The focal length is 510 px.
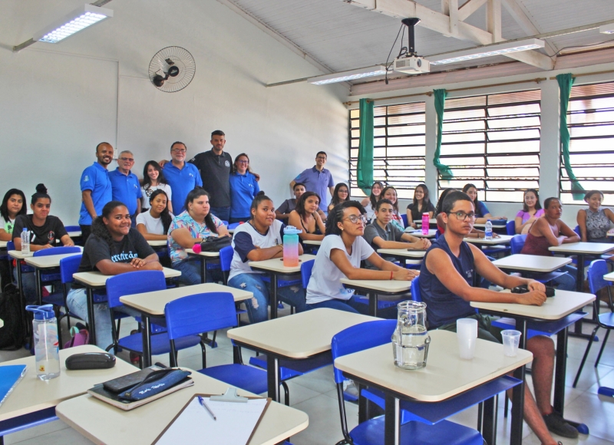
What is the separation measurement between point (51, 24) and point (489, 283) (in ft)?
16.7

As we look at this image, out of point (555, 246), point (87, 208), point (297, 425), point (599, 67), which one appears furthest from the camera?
point (599, 67)

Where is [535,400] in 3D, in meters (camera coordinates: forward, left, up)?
(2.42, -1.08, -0.84)

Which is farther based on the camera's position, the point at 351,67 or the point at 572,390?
the point at 351,67

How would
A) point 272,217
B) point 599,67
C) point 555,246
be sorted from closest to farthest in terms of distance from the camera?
point 272,217, point 555,246, point 599,67

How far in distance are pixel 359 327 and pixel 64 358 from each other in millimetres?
1052

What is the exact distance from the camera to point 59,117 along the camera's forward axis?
20.5 feet

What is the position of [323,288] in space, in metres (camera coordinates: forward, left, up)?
(3.26, -0.10, -0.42)

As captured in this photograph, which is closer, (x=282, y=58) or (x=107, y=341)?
(x=107, y=341)

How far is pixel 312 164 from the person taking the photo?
9539 mm

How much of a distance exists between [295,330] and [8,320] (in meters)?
2.84

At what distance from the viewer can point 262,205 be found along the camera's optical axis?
157 inches

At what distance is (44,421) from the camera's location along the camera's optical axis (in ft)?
4.78

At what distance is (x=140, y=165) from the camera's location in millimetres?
6969

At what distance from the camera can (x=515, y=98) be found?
8.16 meters

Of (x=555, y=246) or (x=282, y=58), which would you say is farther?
(x=282, y=58)

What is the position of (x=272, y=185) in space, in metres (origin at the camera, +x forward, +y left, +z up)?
(8.82, 0.59, 0.64)

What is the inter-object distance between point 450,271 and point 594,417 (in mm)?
1176

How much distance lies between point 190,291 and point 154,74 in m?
4.87

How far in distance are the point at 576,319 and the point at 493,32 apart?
5012 mm

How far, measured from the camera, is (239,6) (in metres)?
7.95

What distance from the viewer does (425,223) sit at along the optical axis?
596 centimetres

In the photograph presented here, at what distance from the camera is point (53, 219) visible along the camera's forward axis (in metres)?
4.89
